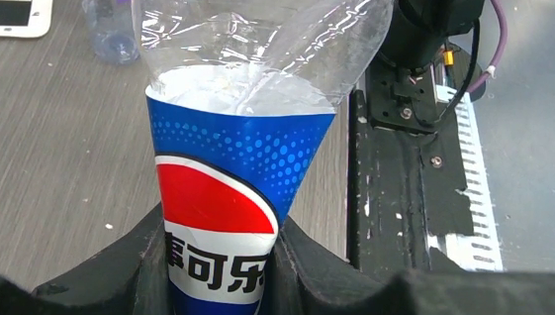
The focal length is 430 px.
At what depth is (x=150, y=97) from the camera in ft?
0.311

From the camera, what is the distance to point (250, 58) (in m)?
0.093

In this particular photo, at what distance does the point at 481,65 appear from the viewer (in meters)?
0.522

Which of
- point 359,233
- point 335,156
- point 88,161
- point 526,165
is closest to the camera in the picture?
point 88,161

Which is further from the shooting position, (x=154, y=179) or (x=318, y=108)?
(x=154, y=179)

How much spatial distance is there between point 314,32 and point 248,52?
0.048 ft

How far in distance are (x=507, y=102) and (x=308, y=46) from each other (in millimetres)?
468

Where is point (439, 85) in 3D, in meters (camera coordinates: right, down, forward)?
(0.173, -0.078, 0.486)

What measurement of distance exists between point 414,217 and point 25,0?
43.0 cm

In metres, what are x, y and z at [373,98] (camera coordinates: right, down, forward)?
(0.094, -0.059, 0.439)

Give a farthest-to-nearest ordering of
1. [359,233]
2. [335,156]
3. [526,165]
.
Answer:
[526,165]
[335,156]
[359,233]

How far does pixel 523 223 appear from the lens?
0.416m

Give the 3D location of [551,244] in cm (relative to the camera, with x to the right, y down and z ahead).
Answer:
(24.3, 7.7, 41.2)

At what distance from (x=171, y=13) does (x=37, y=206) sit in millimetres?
279

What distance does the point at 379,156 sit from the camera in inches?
16.37

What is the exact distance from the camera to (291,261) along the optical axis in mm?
91

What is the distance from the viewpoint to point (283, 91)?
0.094 metres

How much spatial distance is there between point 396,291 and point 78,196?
12.99 inches

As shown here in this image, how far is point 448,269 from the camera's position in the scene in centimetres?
37.1

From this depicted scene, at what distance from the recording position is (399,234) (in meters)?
0.378

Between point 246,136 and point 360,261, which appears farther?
point 360,261

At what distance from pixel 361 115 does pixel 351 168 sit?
0.199 ft

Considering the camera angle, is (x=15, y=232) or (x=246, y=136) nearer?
(x=246, y=136)
